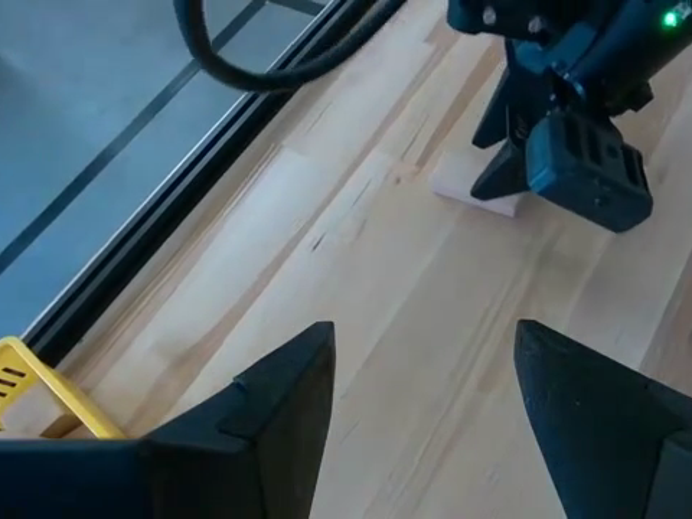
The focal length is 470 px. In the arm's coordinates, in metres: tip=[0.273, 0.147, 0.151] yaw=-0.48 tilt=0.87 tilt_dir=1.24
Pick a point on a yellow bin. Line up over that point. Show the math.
Yellow bin: pixel (7, 369)
Going straight down, the gripper lands at: (461, 445)
Gap right in the image ≈ -0.252 m
Gap up in the image ≈ 0.040 m
Image right, in the arm's axes = (cos(yaw), sin(yaw)) = (cos(-0.48), sin(-0.48)) = (0.887, -0.462)
Image up, in the arm's axes = (-sin(yaw), cos(yaw)) = (0.462, 0.887)
Move = gap right * image right + gap up * image up = -0.252 * (0.887, -0.462) + 0.040 * (0.462, 0.887) = (-0.205, 0.152) m
New position = tip + move = (0.273, 0.147) + (-0.205, 0.152) = (0.068, 0.299) m
Distance to move = sqrt((-0.205)^2 + 0.152^2) = 0.255 m
Lined up already (within 0.02 m)? 0.255 >= 0.02, so no
